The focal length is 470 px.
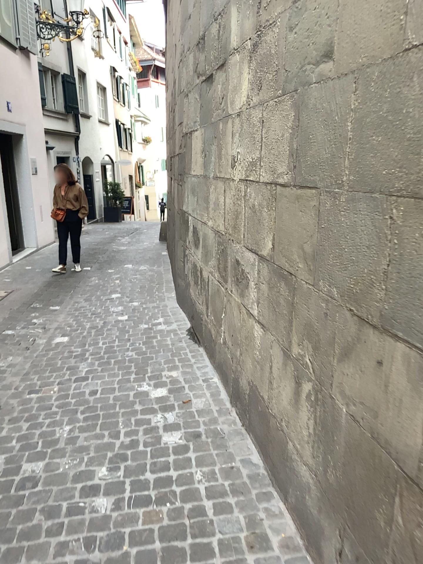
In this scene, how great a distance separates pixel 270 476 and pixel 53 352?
2328 mm

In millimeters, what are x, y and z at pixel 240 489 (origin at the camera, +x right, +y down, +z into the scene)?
(136, 979, 2162)

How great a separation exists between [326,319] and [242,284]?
105 centimetres

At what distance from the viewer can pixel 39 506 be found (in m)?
2.09

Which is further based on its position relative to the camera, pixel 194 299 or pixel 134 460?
pixel 194 299

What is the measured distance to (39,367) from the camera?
11.8 ft

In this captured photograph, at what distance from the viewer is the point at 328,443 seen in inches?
63.5

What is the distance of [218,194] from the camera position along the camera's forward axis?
310cm

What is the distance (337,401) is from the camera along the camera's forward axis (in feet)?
5.05

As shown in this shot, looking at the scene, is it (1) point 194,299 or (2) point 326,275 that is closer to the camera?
(2) point 326,275

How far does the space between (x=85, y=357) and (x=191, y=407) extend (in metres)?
1.23

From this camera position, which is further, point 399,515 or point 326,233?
point 326,233

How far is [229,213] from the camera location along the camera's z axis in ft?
9.43

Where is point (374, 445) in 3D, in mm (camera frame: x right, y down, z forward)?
(458, 473, 1316)

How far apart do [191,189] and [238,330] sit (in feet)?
5.54

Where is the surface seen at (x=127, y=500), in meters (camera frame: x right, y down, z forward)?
(-0.37, 1.01, 2.12)

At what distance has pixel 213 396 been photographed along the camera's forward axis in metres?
3.03

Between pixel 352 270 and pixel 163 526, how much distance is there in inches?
52.9

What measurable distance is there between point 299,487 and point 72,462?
1184mm

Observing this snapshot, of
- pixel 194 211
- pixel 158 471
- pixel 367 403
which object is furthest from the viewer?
pixel 194 211

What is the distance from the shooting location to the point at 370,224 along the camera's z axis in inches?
52.2

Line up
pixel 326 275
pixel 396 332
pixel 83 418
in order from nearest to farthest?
pixel 396 332
pixel 326 275
pixel 83 418

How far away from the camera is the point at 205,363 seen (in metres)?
3.54
